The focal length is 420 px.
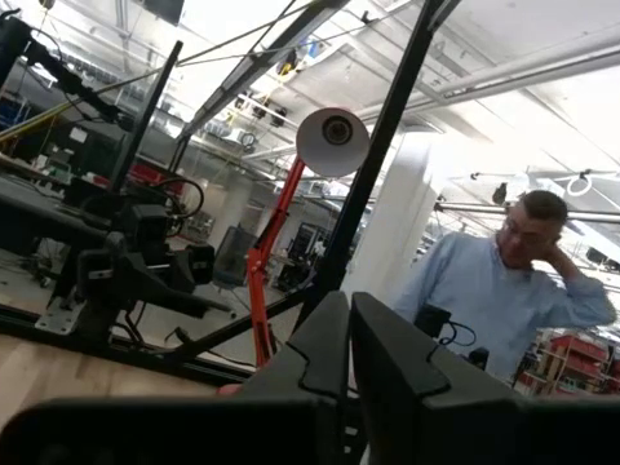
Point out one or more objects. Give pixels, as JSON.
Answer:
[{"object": "person", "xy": [503, 297]}]

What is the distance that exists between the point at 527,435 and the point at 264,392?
34 millimetres

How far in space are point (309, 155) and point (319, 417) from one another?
85.3cm

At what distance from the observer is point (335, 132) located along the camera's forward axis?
89.1 cm

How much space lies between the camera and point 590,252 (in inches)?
205.88

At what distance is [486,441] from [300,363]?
3.2cm

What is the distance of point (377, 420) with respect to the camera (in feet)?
0.260

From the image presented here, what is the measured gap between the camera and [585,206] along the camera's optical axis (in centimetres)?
461.6

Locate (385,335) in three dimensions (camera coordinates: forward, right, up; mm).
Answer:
(79, 14, -19)

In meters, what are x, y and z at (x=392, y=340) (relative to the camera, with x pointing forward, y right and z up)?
(0.077, 0.015, -0.020)

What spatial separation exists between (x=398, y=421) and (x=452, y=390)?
0.013 meters

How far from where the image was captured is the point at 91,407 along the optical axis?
0.112 ft

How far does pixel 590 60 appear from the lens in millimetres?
2744

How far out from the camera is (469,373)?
0.064m

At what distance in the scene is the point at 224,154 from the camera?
561.5 centimetres
